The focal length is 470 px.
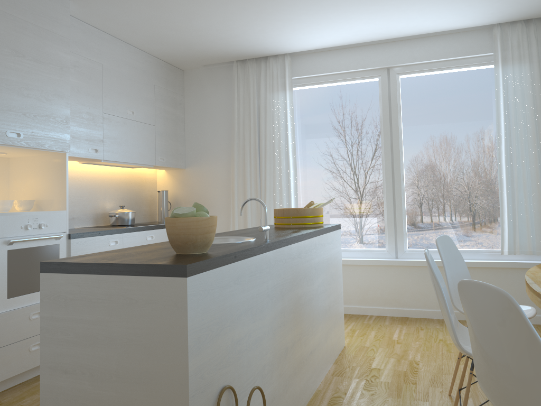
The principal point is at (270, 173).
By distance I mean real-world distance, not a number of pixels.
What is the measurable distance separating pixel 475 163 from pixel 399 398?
8.37 ft

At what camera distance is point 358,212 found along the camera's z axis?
189 inches

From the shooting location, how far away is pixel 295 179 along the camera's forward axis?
492 cm

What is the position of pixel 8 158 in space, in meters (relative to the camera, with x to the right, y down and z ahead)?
(-2.04, -0.11, 3.64)

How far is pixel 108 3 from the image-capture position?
3614 mm

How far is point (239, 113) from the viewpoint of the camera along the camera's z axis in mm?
5146

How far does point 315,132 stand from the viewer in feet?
16.4

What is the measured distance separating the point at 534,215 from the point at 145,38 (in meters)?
3.86

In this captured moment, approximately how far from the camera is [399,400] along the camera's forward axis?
2638 mm

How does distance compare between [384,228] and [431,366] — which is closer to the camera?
[431,366]

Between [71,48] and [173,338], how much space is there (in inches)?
121

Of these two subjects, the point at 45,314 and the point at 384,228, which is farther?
the point at 384,228

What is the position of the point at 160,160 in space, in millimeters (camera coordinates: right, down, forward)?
(-1168, -138, 4956)

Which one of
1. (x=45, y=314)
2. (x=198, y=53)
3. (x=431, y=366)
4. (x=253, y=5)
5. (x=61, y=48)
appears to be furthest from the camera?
(x=198, y=53)

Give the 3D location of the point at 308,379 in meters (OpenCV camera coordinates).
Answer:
(0.22, 1.18, 2.68)

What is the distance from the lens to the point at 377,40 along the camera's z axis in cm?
462

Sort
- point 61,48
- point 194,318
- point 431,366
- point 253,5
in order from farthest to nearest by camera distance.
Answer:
1. point 253,5
2. point 61,48
3. point 431,366
4. point 194,318

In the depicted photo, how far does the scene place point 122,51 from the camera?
4.42 meters

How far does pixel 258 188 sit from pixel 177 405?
3572 millimetres

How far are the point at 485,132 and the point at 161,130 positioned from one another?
10.7 ft

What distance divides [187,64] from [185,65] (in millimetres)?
51

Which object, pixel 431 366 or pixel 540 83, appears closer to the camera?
pixel 431 366

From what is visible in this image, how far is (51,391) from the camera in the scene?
5.37 ft
